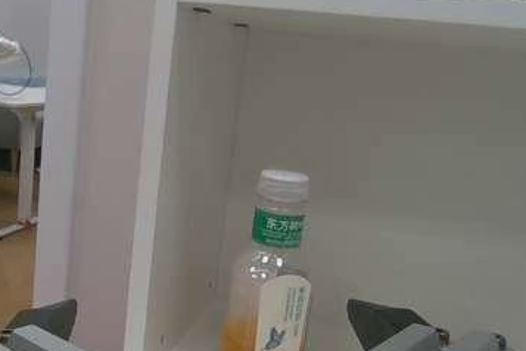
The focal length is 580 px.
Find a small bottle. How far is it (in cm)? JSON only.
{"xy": [271, 291], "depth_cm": 45.3}
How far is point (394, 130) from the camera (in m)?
0.624
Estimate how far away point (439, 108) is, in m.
0.606
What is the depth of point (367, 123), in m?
0.632
